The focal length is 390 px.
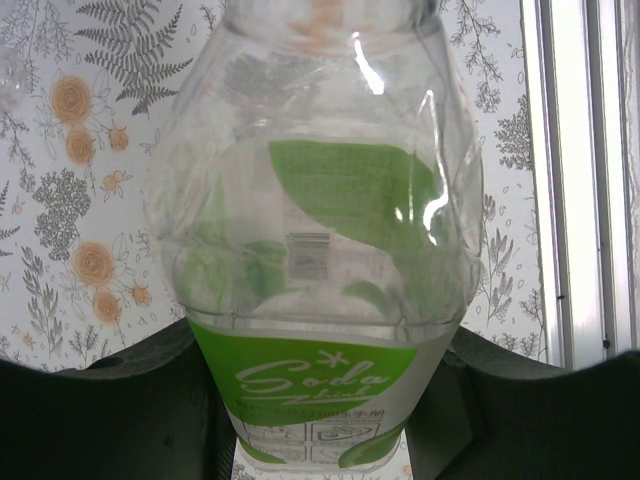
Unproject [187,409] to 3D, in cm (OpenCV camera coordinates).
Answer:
(-2.7, 3.5, 8.1)

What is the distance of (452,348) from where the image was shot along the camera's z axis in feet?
0.28

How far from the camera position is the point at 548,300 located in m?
0.30

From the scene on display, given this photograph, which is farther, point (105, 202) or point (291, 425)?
point (105, 202)

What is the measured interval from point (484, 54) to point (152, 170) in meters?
0.28

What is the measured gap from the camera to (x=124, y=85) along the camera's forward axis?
333 mm

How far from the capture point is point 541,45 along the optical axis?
10.88 inches

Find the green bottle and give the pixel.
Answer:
(320, 251)

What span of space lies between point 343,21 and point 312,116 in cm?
7.4

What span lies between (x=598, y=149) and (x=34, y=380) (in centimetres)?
34.2

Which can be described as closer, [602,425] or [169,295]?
[602,425]

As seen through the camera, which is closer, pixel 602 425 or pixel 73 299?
pixel 602 425

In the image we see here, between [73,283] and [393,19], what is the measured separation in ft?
1.18

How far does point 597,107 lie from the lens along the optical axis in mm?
275

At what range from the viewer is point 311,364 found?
75 mm

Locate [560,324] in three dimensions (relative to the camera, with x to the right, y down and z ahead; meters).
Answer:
(0.187, 0.064, 0.297)

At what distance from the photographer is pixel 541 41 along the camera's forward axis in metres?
0.28

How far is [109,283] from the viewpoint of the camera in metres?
0.36
